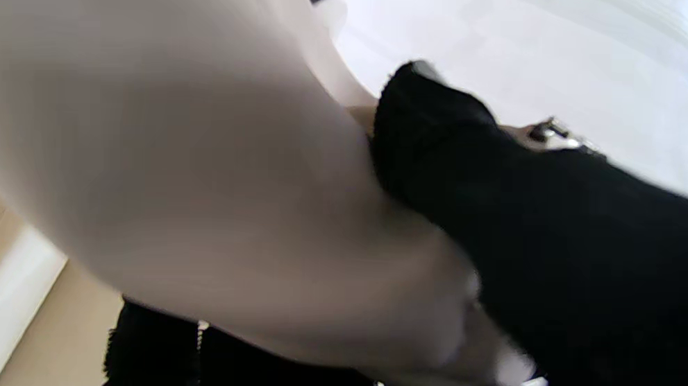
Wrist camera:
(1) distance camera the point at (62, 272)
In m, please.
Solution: Roughly 0.375 meters
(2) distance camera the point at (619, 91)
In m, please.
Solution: Roughly 0.509 meters
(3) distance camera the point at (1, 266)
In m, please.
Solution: Roughly 0.340 meters
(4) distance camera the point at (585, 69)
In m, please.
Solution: Roughly 0.511 meters
